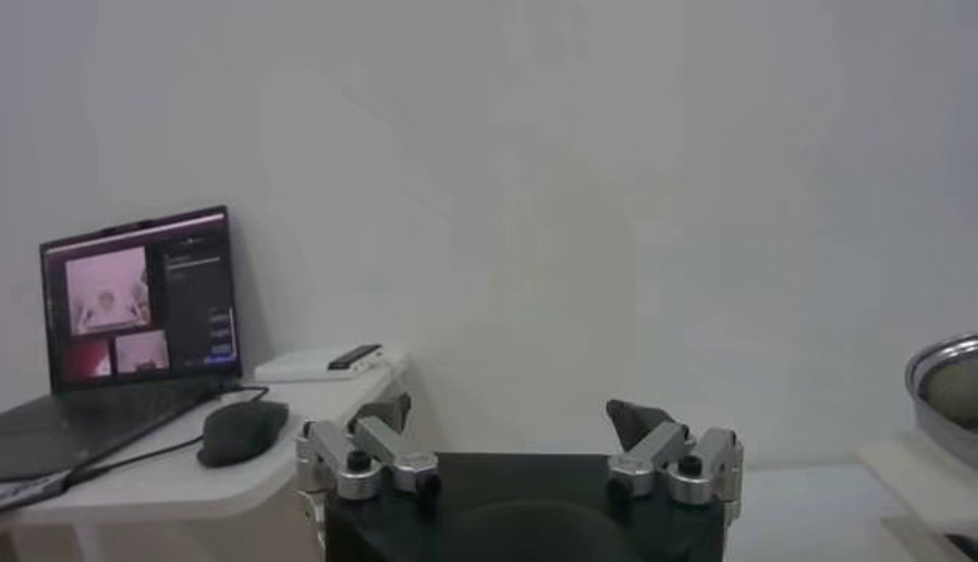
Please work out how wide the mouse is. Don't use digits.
three inches

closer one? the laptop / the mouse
the mouse

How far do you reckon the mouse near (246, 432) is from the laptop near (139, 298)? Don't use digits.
eighteen inches

